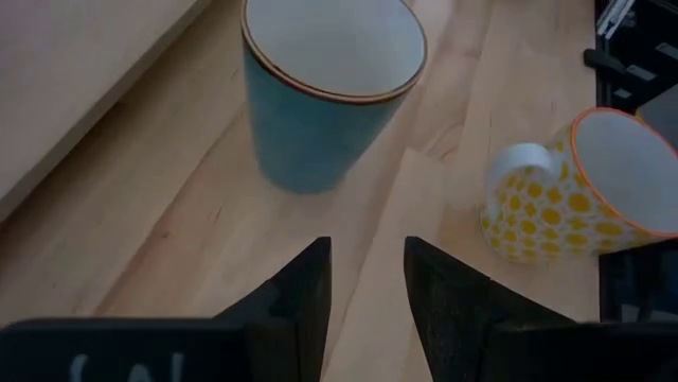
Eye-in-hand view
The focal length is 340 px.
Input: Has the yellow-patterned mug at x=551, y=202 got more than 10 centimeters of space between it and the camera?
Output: yes
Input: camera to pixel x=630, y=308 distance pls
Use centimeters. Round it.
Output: about 27 centimeters
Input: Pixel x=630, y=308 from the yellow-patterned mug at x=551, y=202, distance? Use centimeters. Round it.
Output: about 15 centimeters
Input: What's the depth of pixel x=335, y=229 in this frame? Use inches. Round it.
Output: about 10 inches
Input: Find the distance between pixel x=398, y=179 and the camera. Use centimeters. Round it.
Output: about 29 centimeters
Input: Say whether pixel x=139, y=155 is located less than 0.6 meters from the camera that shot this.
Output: yes
